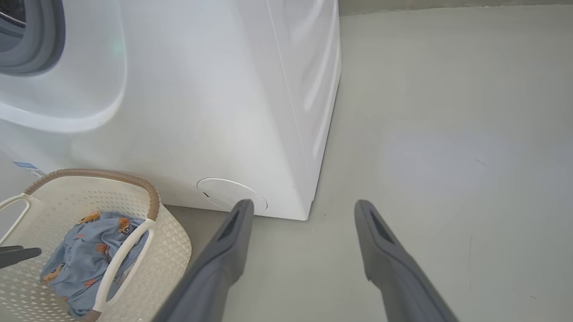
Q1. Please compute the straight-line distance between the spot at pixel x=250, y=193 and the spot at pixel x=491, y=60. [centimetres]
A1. 63.4 centimetres

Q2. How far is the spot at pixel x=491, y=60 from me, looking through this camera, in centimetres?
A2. 57.1 centimetres

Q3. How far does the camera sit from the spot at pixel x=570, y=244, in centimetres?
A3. 31.1 centimetres

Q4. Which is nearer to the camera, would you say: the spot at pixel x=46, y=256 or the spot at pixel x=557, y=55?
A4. the spot at pixel x=46, y=256

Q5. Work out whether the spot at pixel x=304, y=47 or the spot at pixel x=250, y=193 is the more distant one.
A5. the spot at pixel x=250, y=193

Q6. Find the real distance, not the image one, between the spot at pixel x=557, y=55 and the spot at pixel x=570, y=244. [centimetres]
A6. 47.8 centimetres

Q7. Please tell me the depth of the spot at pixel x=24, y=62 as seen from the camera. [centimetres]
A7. 27.0 centimetres

